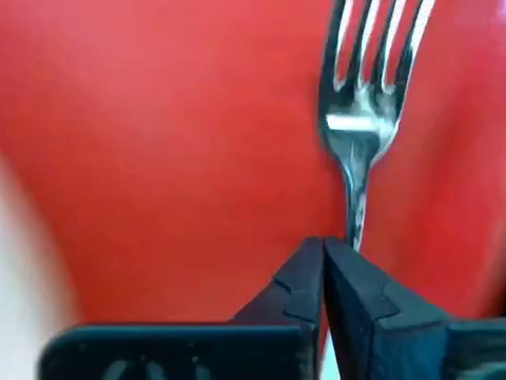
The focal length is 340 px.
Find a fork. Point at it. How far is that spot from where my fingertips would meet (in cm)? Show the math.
Where the fingertips would meet: at (325, 248), depth ~ 10.9 cm
Fork: at (362, 101), depth ~ 10.0 cm
Forward = object depth - fingertip depth = 10.0 - 10.9 = -0.9 cm
Right of the fingertips ~ 1.0 cm
Down from the fingertips ~ -4.4 cm
Distance = sqrt(forward**2 + right**2 + down**2) = sqrt((-0.9)**2 + 1.0**2 + (-4.4)**2) = 4.6 cm
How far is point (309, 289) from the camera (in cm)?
6.9
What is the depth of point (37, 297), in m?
0.110
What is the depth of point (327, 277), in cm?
8.7
